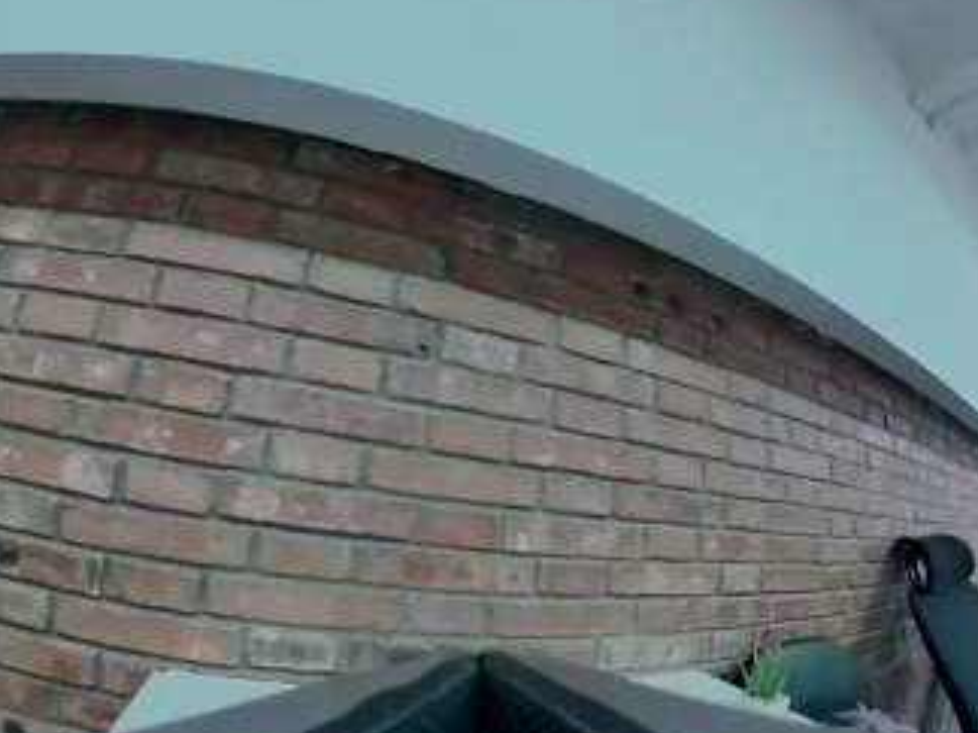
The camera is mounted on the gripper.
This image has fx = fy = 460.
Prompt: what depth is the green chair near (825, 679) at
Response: 27 in.

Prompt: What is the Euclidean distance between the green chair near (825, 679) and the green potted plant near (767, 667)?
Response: 17 in.

